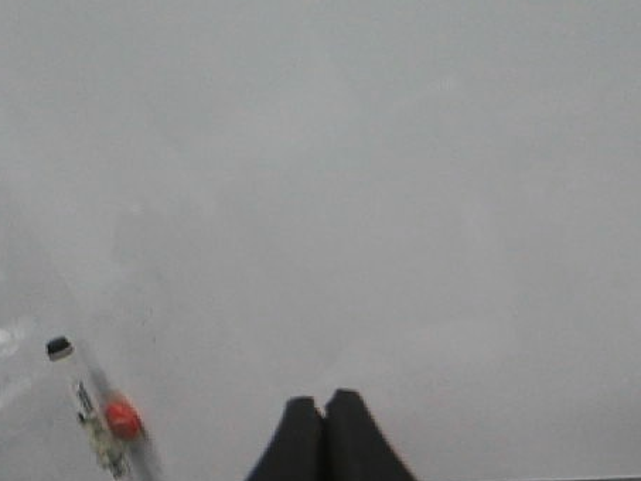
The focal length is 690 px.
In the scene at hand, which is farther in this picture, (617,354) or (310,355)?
(310,355)

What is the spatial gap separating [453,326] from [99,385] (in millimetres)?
275

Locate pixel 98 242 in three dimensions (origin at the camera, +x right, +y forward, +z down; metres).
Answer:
(-0.129, 0.405, 0.001)

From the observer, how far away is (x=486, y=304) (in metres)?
0.288

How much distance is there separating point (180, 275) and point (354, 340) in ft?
0.353

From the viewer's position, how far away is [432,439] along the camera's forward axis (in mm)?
336

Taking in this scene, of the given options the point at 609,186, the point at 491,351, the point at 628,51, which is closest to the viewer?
the point at 628,51

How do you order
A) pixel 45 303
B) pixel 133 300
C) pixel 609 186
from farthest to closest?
pixel 45 303 > pixel 133 300 > pixel 609 186

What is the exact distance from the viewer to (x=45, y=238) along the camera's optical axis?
42.9 cm

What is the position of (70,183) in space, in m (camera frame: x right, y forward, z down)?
(-0.141, 0.395, -0.032)

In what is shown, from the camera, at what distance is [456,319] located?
0.298 meters

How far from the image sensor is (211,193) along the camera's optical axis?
342 mm

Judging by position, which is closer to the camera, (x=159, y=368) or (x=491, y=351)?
(x=491, y=351)

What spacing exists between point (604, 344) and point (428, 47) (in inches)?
5.21

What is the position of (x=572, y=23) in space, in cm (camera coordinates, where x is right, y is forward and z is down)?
(8.2, 22.7, -7.0)

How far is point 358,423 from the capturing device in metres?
0.100

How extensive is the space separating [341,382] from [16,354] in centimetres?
28.0

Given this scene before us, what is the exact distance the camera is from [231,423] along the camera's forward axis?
16.27 inches

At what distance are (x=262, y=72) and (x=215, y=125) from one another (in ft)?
0.127

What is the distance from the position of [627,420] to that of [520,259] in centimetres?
7.9

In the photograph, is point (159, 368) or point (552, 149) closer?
point (552, 149)

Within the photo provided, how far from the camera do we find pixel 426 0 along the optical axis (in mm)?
249

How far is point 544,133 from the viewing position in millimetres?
246
